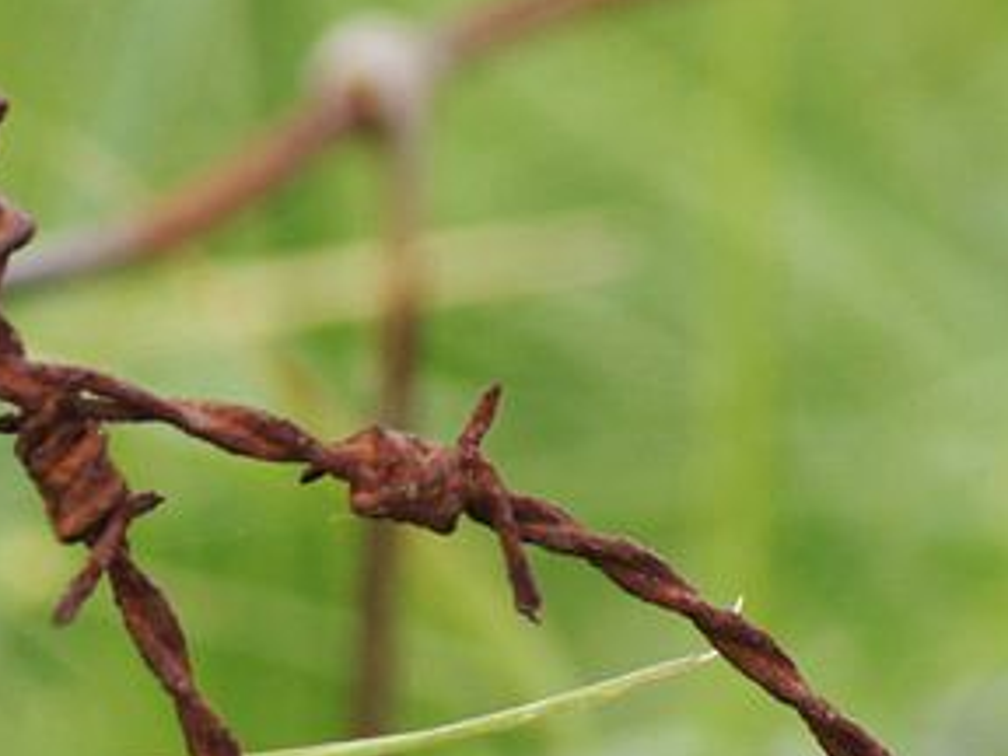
The true width of the wire knot at pixel 439,488 is 1.7 centimeters.
In this image, the depth of the wire knot at pixel 439,488 is roughly 53.9 centimeters.
